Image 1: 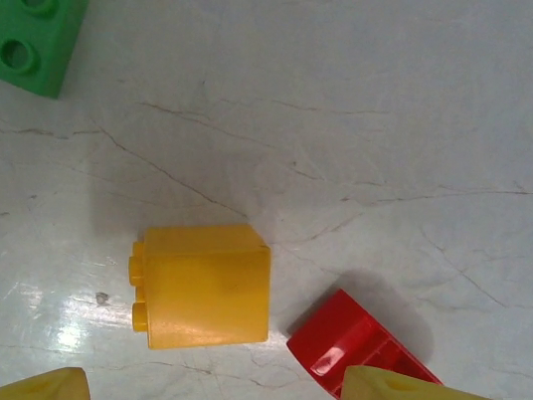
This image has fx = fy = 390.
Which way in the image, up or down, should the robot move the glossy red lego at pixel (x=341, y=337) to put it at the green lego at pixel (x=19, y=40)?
Up
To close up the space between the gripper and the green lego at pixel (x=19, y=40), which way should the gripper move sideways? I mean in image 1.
Left
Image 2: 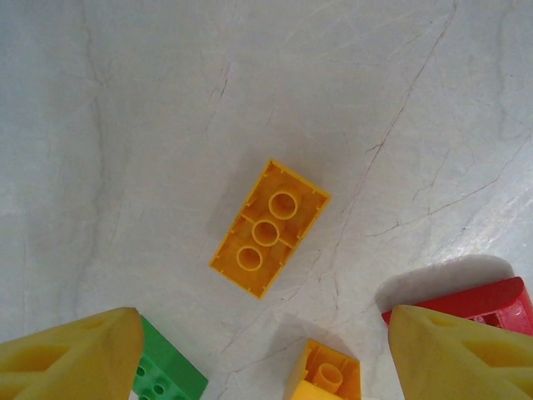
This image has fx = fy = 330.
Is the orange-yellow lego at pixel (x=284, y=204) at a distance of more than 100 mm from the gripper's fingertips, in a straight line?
No
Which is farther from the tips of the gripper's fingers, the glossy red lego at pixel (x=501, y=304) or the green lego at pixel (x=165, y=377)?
The green lego
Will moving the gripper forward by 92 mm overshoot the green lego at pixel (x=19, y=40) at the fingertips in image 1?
Yes
